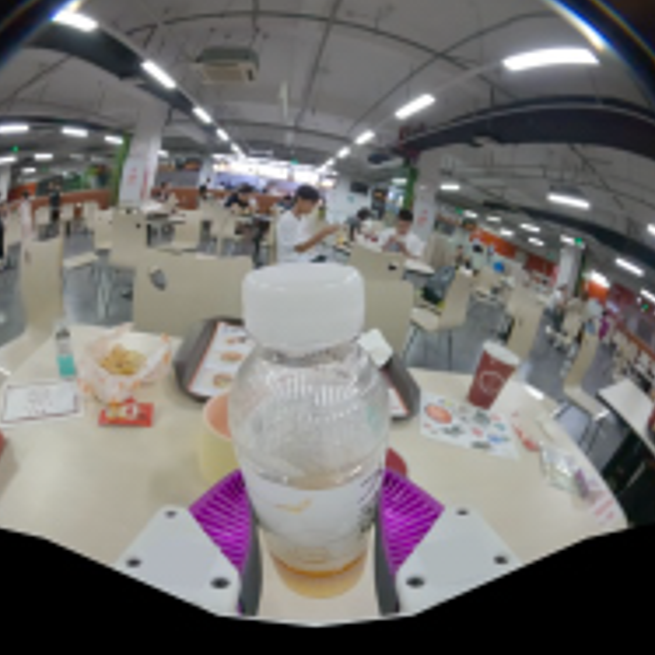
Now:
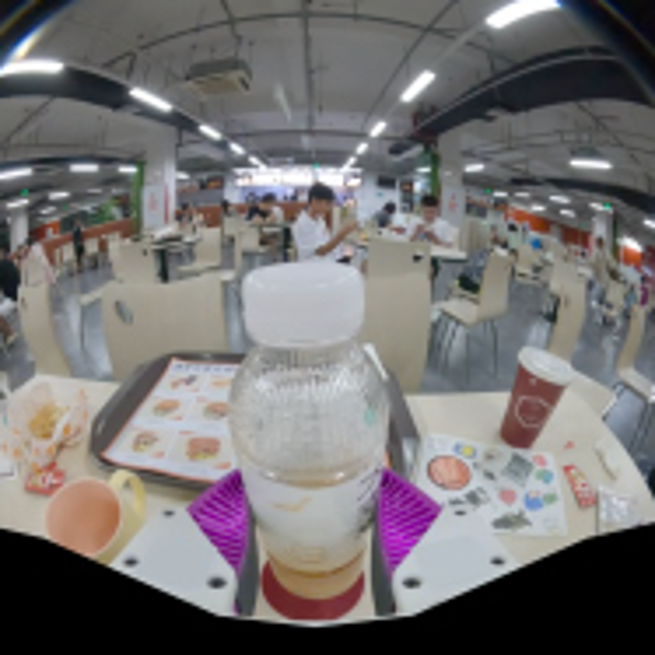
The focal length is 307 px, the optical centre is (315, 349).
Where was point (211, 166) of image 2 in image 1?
[191, 148]
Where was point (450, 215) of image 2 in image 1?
[418, 229]
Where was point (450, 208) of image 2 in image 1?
[419, 222]
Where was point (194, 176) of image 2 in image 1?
[173, 156]
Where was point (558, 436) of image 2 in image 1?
[509, 407]
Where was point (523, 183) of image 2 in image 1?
[496, 208]
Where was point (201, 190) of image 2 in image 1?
[177, 171]
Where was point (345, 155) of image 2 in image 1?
[324, 156]
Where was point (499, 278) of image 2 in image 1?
[461, 294]
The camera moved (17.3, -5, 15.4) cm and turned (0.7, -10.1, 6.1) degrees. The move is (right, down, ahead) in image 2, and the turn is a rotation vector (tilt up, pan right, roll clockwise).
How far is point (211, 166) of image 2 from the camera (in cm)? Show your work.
Same point in image 1: (191, 148)
Lens distortion: too large to triangulate
Estimated depth ~ 633.9 cm
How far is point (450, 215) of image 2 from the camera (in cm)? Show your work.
Same point in image 1: (418, 229)
Lens distortion: too large to triangulate
Estimated depth ~ 571.5 cm
